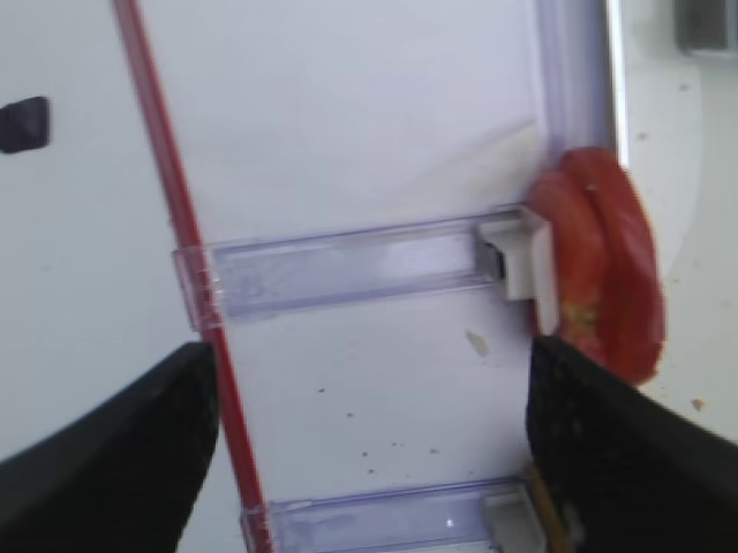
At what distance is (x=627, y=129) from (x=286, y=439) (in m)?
0.211

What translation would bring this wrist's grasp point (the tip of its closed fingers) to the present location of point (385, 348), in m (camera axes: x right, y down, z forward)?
(0.006, 0.019, 0.145)

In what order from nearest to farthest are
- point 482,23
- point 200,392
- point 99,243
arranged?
point 200,392, point 482,23, point 99,243

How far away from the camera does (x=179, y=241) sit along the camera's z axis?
250mm

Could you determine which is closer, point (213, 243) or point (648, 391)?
point (213, 243)

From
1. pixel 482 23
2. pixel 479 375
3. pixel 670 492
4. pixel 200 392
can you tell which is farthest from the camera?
pixel 479 375

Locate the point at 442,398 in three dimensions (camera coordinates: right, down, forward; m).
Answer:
(0.035, 0.072, 0.274)

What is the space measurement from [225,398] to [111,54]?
0.159 m

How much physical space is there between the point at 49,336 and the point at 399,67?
199mm

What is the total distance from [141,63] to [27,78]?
4.7cm

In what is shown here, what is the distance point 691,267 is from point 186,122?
0.229 meters

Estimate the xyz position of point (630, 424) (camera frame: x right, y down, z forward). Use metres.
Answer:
(0.037, 0.025, 0.081)

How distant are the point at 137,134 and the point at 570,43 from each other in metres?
0.181

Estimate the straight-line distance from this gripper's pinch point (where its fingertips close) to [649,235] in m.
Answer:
0.117

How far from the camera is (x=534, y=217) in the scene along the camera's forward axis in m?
0.209

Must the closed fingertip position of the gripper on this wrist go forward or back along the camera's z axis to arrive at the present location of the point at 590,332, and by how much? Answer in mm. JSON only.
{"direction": "forward", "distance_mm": 85}

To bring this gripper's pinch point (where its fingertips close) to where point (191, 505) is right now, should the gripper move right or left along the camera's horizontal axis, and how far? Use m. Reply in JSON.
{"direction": "left", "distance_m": 0.034}

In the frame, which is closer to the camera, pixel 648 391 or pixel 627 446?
pixel 627 446

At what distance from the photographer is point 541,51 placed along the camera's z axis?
0.755ft

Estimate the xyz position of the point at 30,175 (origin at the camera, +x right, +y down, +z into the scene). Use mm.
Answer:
(-144, -31, 241)

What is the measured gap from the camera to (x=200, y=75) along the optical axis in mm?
231

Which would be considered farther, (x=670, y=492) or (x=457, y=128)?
(x=457, y=128)

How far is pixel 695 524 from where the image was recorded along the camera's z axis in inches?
2.48

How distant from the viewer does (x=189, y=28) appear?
8.89 inches

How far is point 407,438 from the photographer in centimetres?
28.0

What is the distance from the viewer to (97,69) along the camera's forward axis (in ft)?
0.754

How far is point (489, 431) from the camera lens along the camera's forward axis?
0.915ft
